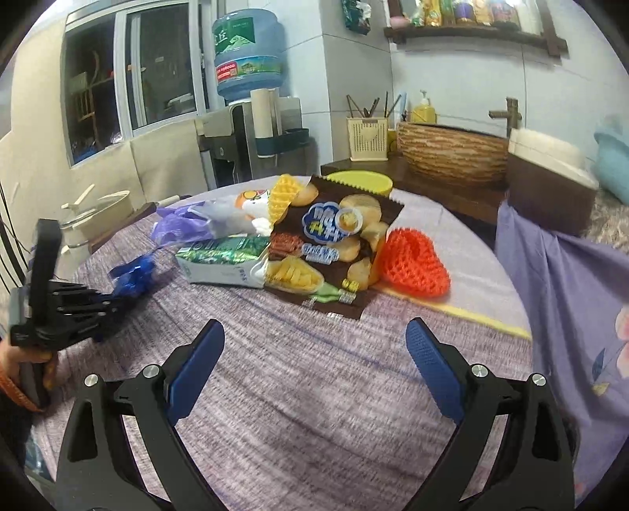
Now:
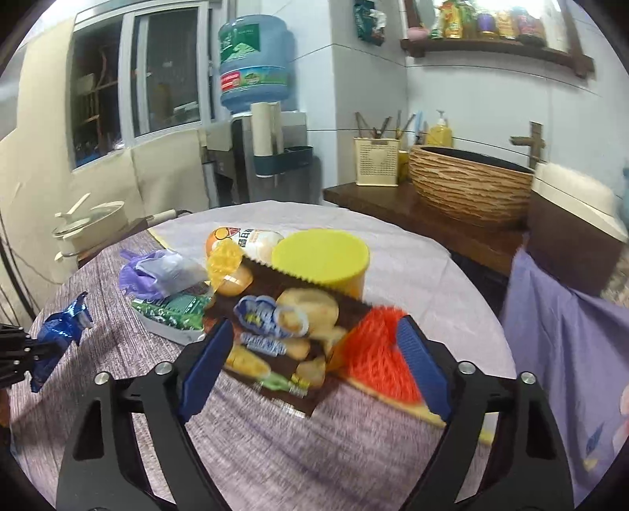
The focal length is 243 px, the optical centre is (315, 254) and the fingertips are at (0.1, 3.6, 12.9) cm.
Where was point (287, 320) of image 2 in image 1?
[346, 220]
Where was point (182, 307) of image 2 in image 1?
[233, 246]
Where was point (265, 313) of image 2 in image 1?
[327, 219]
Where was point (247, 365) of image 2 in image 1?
[303, 279]
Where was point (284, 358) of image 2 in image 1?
[337, 264]
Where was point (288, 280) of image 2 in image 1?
[346, 189]
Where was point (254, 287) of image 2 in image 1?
[320, 198]
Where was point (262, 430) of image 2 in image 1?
[321, 336]
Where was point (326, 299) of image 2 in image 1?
[373, 202]
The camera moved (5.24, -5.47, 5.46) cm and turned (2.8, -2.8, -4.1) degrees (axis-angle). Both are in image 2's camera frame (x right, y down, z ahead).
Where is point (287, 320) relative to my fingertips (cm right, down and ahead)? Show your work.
Match in image 1: (346, 220)
Lens distortion: small
Without the rotation = (346, 220) rotated by (-2.8, 2.8, 4.1) degrees = (360, 235)
Disparity in y = 235 - 320 = -85 px
Pixels from centre = 235 - 254 = -19 px
Depth = (focal length × move down - pixels from centre × move ahead) / disparity = (243 × (-5.47) - (-19) × 5.46) / (-85) = (-1329.21 - (-103.74)) / (-85) = -1225.47 / (-85) = 14.4 cm
Right of the camera ≈ -1.7 cm
Down from the camera ≈ 4.1 cm
Offset = (right, down, depth) - fingertips = (-1.7, 4.1, 14.4) - (0.1, 3.6, 12.9) = (-1.8, 0.5, 1.5) cm
Between the fingers? maybe
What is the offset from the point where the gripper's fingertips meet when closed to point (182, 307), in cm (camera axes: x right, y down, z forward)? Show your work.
Match in image 1: (233, 246)
Lens distortion: too large to triangulate
Estimated depth ≈ 20.7 cm
Right of the camera ≈ -13.0 cm
Down from the camera ≈ 5.2 cm
Offset = (right, down, depth) - fingertips = (-13.0, 5.2, 20.7) - (0.1, 3.6, 12.9) = (-13.1, 1.6, 7.8) cm
Between the fingers? no
